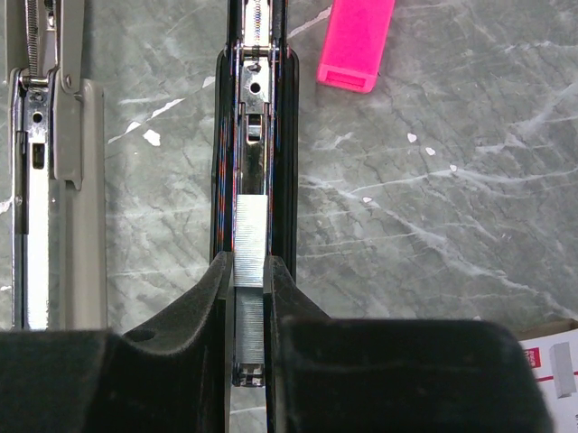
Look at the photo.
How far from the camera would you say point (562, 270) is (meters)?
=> 0.191 meters.
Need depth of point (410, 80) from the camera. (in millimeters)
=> 183 millimeters.
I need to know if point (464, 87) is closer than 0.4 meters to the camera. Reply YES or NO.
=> YES.
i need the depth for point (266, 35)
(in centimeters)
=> 15.4 centimeters.
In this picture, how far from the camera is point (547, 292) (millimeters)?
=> 192 millimeters.
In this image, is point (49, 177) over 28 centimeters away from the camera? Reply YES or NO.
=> NO.
